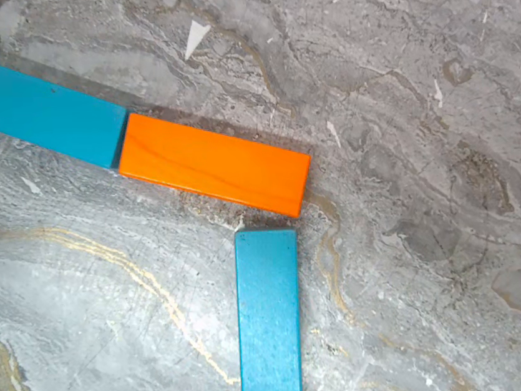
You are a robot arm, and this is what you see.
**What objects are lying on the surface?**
Two blue blocks and an orange block

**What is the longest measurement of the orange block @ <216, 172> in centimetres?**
9cm

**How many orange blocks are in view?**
One

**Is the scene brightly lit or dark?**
Brightly lit

